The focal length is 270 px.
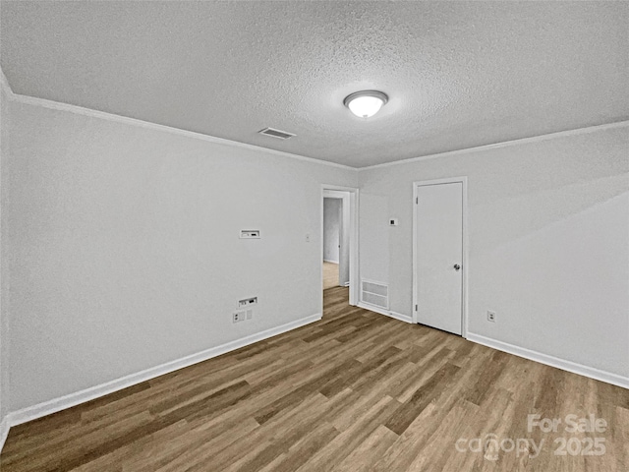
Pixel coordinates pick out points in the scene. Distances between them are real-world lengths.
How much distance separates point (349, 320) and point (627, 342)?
10.1ft

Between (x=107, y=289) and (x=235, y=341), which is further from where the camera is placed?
(x=235, y=341)

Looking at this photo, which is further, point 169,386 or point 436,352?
point 436,352

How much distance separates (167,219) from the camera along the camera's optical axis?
287 cm

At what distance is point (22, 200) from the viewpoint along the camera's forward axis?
83.7 inches

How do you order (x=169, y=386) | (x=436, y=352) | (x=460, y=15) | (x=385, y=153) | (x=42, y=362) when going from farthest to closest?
(x=385, y=153) → (x=436, y=352) → (x=169, y=386) → (x=42, y=362) → (x=460, y=15)

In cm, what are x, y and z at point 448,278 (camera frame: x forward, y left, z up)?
(388, -194, -62)

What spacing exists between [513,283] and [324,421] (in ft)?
9.14

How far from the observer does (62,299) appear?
230 centimetres

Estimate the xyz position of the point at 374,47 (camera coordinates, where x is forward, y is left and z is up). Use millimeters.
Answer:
(1531, -345, 1074)

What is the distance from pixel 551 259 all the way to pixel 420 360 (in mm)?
1881

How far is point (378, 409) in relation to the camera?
231 cm

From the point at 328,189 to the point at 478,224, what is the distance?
7.53 ft

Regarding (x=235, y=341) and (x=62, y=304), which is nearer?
(x=62, y=304)

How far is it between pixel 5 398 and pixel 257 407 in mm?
1892

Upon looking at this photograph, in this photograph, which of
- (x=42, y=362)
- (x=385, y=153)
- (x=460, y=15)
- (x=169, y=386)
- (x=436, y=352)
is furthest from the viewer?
(x=385, y=153)

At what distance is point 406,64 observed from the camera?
1688 mm

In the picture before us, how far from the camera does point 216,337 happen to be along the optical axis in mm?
3264

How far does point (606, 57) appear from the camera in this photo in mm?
1604

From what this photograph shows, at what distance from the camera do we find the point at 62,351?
2.30 m

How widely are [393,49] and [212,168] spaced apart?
2368 millimetres

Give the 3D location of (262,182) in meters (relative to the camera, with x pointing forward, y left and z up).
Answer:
(3.67, 0.71, 0.73)

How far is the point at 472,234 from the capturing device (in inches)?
143
